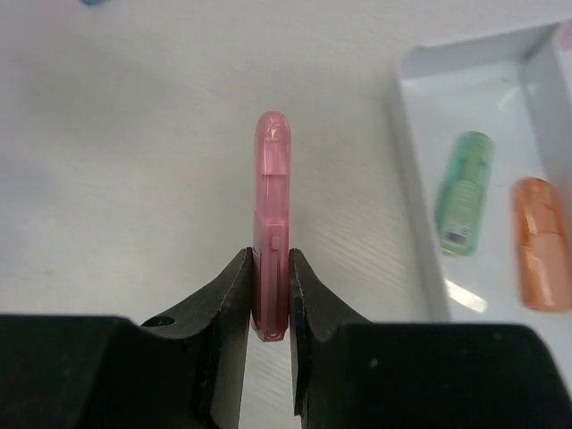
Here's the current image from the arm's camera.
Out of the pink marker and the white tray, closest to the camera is the pink marker.
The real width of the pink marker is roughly 0.5 in.
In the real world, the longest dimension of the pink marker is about 3.2 in.
